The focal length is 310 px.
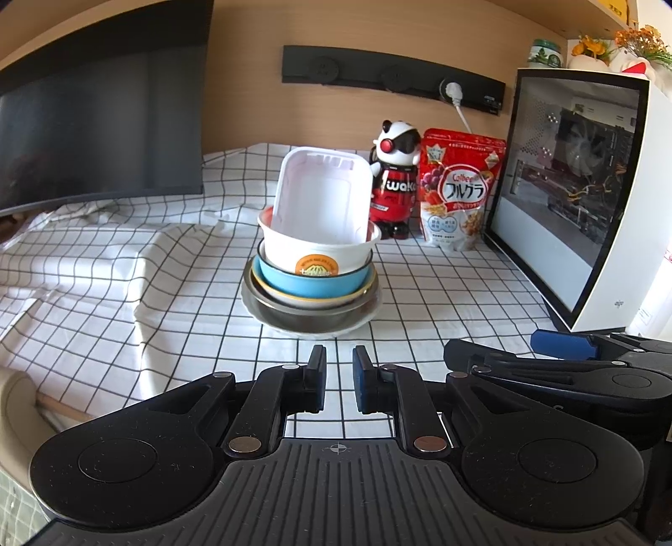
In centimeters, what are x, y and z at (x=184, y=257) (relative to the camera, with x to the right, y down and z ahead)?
(-27.1, -3.4, 51.1)

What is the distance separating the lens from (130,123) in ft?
1.563

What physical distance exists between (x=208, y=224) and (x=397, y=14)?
0.616m

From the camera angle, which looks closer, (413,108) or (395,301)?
(395,301)

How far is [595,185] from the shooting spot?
1.198ft

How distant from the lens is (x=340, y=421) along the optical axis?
29.8 cm

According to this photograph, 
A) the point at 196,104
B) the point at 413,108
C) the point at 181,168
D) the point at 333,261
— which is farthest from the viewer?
the point at 413,108

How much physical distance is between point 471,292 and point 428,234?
17.3cm

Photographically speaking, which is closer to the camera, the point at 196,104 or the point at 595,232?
the point at 595,232

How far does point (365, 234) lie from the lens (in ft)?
1.281

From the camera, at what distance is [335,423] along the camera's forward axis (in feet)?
0.966

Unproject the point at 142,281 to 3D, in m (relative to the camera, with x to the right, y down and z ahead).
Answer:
(-0.297, 0.007, 0.414)

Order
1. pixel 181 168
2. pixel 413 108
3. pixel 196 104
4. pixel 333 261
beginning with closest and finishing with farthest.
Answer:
pixel 333 261 < pixel 196 104 < pixel 181 168 < pixel 413 108

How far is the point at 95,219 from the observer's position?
57.9 cm

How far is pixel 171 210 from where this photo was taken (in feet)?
2.087

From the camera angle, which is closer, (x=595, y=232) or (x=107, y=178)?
(x=595, y=232)

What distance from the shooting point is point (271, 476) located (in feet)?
0.166

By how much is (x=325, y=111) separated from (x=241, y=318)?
1.538ft

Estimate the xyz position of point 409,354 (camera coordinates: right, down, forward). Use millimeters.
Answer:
(92, 98, 385)

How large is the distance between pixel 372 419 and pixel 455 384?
243 millimetres

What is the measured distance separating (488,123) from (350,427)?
0.707 m

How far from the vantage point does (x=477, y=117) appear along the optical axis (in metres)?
0.620

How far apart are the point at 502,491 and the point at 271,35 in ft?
2.428
